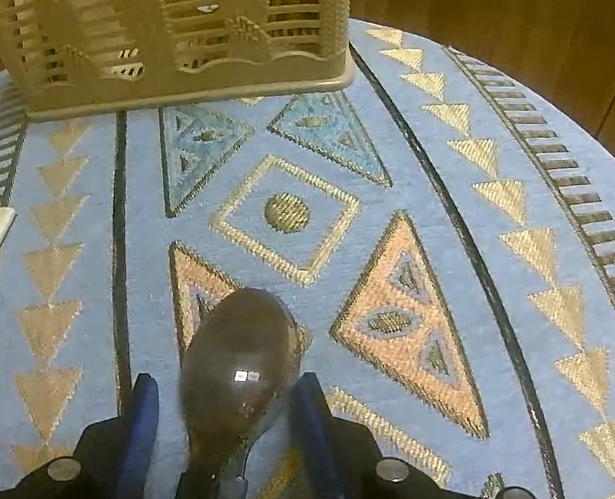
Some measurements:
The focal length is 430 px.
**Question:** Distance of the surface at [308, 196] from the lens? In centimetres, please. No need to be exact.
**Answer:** roughly 17 cm

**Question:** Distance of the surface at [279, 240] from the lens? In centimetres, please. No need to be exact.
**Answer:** roughly 16 cm

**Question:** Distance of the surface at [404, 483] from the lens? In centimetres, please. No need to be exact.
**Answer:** roughly 7 cm

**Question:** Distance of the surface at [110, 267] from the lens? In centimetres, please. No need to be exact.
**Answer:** roughly 15 cm

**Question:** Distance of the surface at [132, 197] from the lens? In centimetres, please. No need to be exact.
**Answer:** roughly 17 cm

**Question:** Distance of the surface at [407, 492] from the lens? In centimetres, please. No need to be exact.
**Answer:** roughly 7 cm

